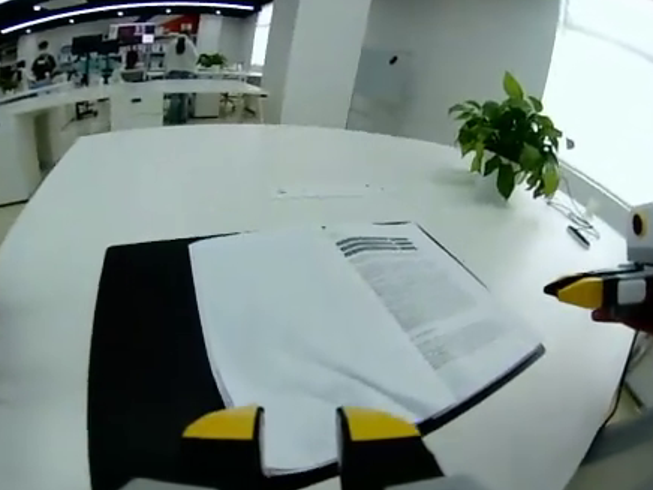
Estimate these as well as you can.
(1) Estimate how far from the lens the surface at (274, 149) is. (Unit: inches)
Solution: 31.5 in.
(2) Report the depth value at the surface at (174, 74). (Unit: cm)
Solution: 358.1 cm.
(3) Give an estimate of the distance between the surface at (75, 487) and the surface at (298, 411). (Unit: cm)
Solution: 18.6 cm.
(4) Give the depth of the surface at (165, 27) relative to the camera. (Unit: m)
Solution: 5.434 m.
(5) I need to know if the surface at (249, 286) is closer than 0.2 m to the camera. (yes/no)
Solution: No.
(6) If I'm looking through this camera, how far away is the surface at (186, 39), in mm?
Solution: 3460 mm.
